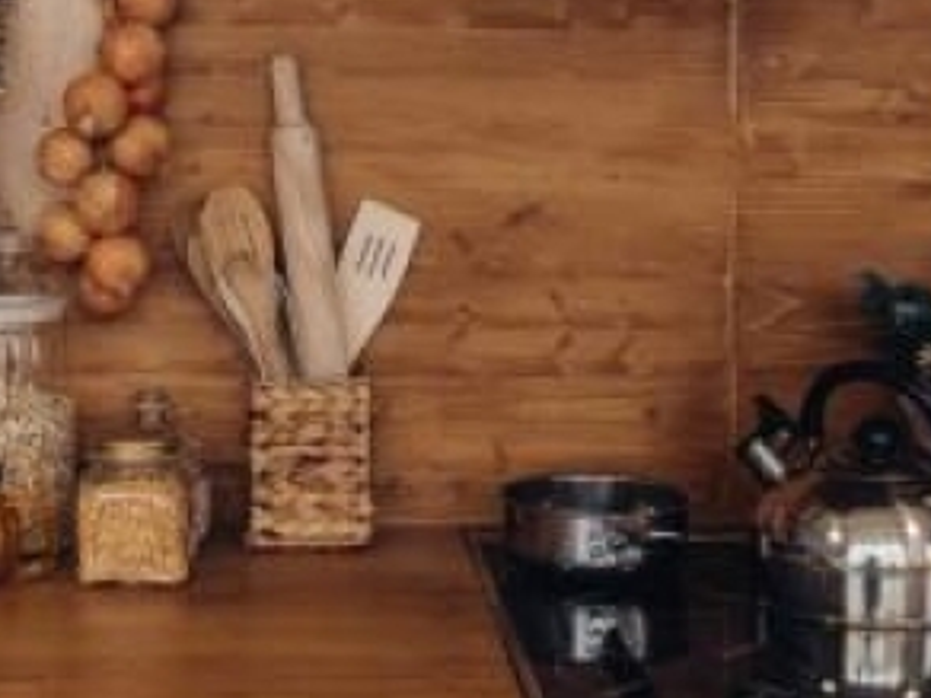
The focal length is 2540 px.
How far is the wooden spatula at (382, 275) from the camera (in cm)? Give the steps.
Edge pixels: (401, 210), (346, 370)
Physical size ≈ 17.2 cm
Size in pixels = √((401 − 346)² + (370 − 210)²) = 169 px
Distance from the camera = focal length × physical size / size in pixels = 2540 × 17.2 / 169 = 258.5 cm
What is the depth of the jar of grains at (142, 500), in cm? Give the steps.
Edge pixels: (147, 388), (147, 587)
Physical size ≈ 18.1 cm
Size in pixels = 587 − 388 = 199 px
Distance from the camera = focal length × physical size / size in pixels = 2540 × 18.1 / 199 = 231.0 cm
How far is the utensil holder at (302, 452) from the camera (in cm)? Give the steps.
Edge pixels: (310, 382), (310, 550)
Physical size ≈ 16.3 cm
Size in pixels = 550 − 382 = 168 px
Distance from the camera = focal length × physical size / size in pixels = 2540 × 16.3 / 168 = 246.4 cm
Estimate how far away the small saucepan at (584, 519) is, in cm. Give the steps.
Edge pixels: (501, 526), (688, 526)
Physical size ≈ 17.3 cm
Size in pixels = 688 − 501 = 187 px
Distance from the camera = focal length × physical size / size in pixels = 2540 × 17.3 / 187 = 235.0 cm
